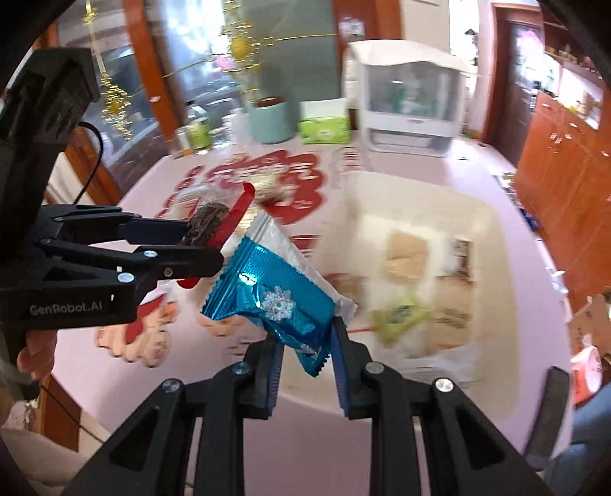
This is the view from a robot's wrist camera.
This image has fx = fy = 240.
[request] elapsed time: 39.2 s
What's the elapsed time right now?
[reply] The elapsed time is 39.2 s.
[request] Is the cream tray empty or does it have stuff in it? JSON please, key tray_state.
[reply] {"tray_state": "has items in it"}
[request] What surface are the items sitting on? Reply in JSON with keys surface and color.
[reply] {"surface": "table", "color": "pale pink with red designs"}
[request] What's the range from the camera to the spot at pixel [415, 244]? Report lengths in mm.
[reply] 305 mm
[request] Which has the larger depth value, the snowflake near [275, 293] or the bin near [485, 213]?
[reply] the bin
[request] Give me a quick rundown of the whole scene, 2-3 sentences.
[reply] Black grippers are working over a pale pinkish table with red printed designs, with a shiny blue packet by the jaws of the nearer one. A cream tray with several small packets sits on the table, and a white cabinet-like appliance with a clear front and a green tissue box stand at the back. Behind are windows with gold tinsel garlands and wooden cabinets on the right.
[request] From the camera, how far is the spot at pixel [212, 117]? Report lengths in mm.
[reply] 629 mm
